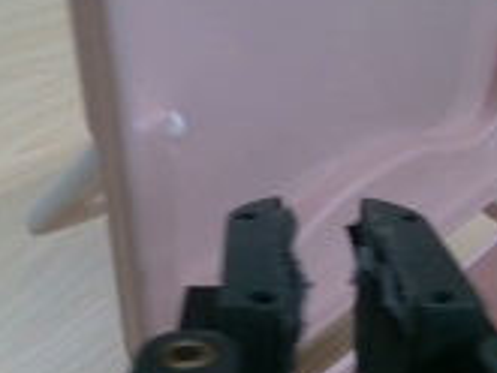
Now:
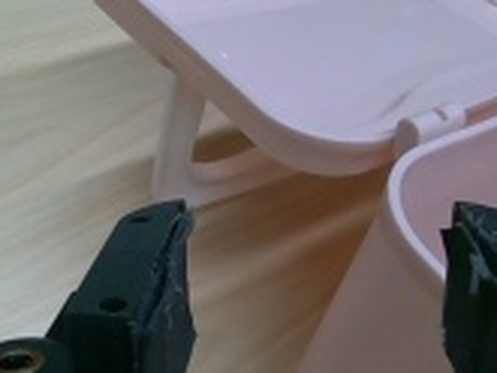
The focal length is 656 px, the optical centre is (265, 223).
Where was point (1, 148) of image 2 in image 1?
out of view
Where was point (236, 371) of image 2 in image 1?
out of view
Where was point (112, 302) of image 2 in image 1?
on the gripper
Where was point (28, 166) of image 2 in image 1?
out of view
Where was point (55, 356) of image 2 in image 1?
on the gripper
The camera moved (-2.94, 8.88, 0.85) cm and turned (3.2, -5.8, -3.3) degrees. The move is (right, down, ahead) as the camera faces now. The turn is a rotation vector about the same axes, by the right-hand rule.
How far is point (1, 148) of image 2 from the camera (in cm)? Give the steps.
Match in image 1: out of view, so can't triangulate
Depth ≈ 30.5 cm
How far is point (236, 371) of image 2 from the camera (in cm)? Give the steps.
Match in image 1: out of view, so can't triangulate
Depth ≈ 26.1 cm
